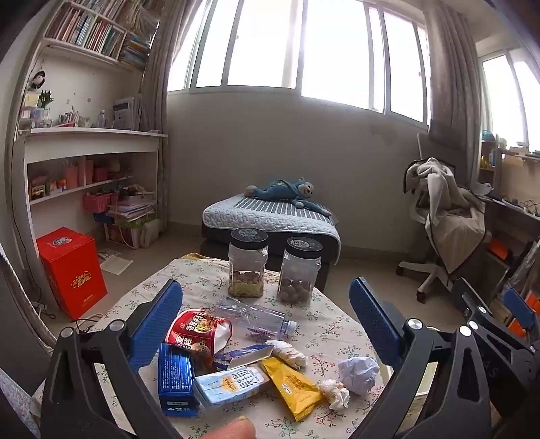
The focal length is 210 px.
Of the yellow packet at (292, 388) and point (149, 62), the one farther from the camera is point (149, 62).
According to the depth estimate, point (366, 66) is 105.2 cm from the camera.
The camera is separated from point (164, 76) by 100.3 cm.
